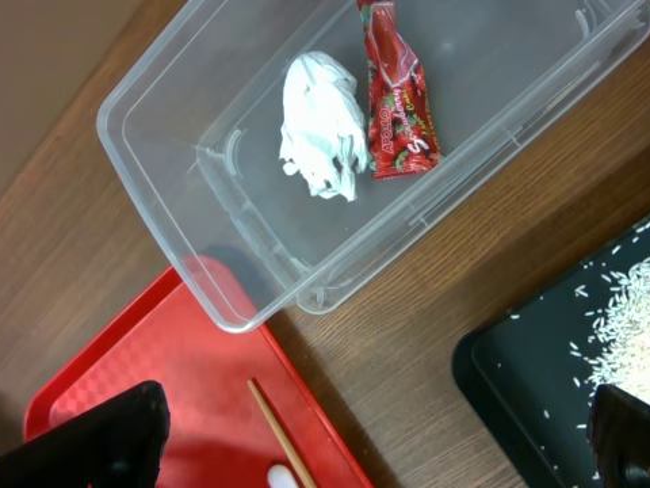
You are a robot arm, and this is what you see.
Operator: How wide is the white tissue @ <322, 119>, for grasping purposes? Round it.
Robot: Approx. 0.06 meters.
Operator: How long is the white tissue @ <322, 119>? Round it.
Robot: Approx. 0.10 meters.
Operator: Tell me how far into the scene the white tissue @ <322, 119> sits, measured from the camera. Round it.
Robot: Approx. 0.32 meters.
Operator: Quick one: depth of the black tray? Round it.
Robot: Approx. 0.31 meters.
Operator: The red wrapper is how far from the camera? Round it.
Robot: Approx. 0.31 meters.
